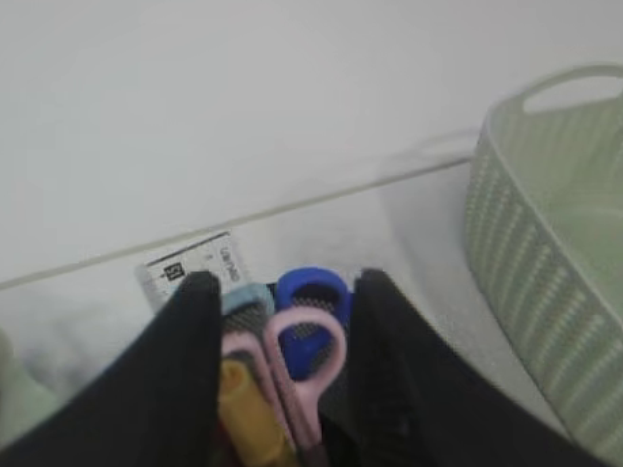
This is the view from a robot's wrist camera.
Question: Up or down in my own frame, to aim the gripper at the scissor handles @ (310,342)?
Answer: Down.

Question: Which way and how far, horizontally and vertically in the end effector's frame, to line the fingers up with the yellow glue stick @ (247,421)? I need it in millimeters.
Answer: Left: 10 mm and down: 70 mm.

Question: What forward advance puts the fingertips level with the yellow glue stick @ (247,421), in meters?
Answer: 0.048 m.

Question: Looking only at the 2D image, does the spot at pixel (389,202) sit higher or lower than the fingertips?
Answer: Higher.

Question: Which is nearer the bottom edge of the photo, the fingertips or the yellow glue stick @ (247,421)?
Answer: The yellow glue stick @ (247,421).

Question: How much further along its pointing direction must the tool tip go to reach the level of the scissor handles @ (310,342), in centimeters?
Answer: 8.7 cm.

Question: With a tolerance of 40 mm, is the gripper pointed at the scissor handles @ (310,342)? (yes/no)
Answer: No.

